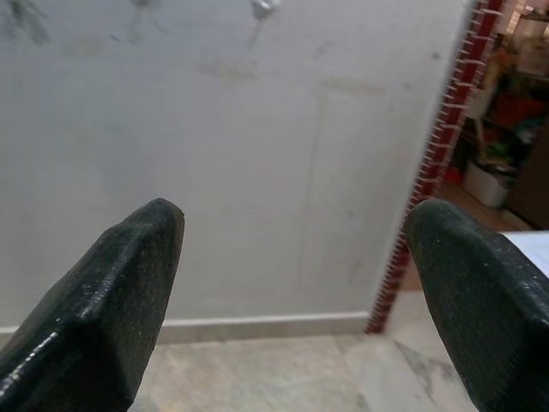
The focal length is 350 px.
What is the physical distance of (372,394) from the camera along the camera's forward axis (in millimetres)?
1013

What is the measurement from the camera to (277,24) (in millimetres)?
764

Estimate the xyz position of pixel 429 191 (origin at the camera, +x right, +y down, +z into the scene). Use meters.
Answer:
(0.431, -0.018, 0.960)

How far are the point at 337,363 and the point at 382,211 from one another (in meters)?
0.509

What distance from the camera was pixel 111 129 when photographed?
80.9 centimetres

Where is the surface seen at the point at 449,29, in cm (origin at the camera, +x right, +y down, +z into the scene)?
(41.0, -39.3, 81.3)

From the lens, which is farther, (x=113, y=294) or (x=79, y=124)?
(x=79, y=124)

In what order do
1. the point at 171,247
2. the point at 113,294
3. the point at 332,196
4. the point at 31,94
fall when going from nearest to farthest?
1. the point at 113,294
2. the point at 171,247
3. the point at 31,94
4. the point at 332,196

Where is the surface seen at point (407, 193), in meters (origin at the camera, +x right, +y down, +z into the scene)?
(0.377, -0.014, 0.982)

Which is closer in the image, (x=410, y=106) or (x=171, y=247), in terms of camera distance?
(x=171, y=247)

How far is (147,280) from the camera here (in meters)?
0.074

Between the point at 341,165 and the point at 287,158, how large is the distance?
0.480 feet

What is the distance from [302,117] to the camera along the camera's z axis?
0.847m

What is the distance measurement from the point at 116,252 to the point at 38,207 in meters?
0.961

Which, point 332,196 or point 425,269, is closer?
point 425,269

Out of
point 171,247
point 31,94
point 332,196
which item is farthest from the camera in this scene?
point 332,196

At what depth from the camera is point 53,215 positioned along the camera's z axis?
87.0cm

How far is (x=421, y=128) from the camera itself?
2.950ft

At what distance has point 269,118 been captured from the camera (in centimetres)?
83.8

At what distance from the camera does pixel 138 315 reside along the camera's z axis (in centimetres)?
7.0

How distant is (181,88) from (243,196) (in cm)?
30.2

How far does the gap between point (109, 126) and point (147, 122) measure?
0.089m

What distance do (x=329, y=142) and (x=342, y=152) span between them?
0.046 m
